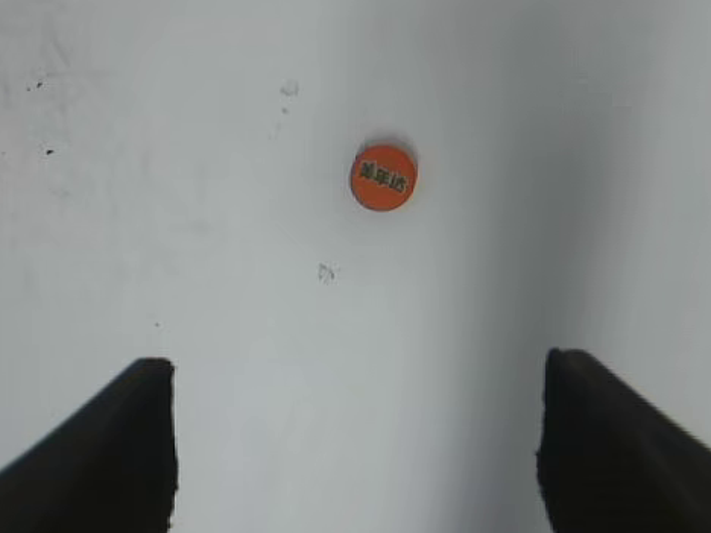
Operator: From the camera, how far is the cap at pixel (383, 176)? No need to be exact.
Robot: 13 inches
Operator: What's the depth of point (511, 110) in this frame? No need to be exact.
Robot: 13 inches
Operator: How far is point (259, 128) from where the picture was taken? No need to be exact.
Robot: 13 inches
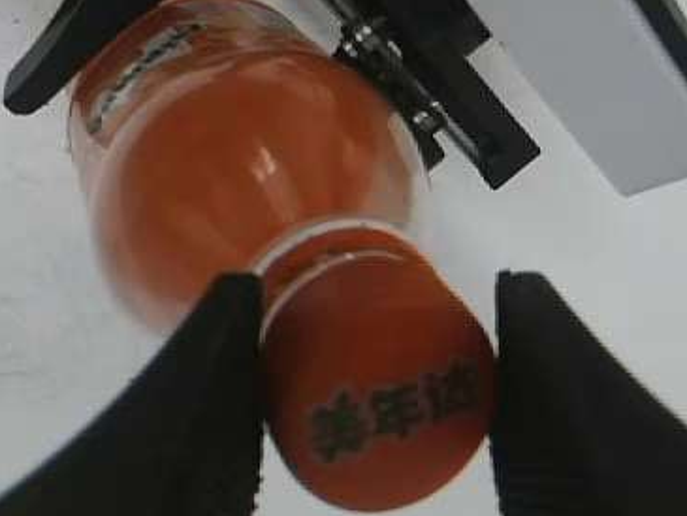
Operator: From the camera, how far is the cap at pixel (379, 400)? No need to be exact.
Robot: 5 inches
Operator: What's the depth of point (110, 460) in this frame? No need to be exact.
Robot: 3 inches
Operator: How far is point (10, 162) from where the picture was taken? No need to be exact.
Robot: 13 inches
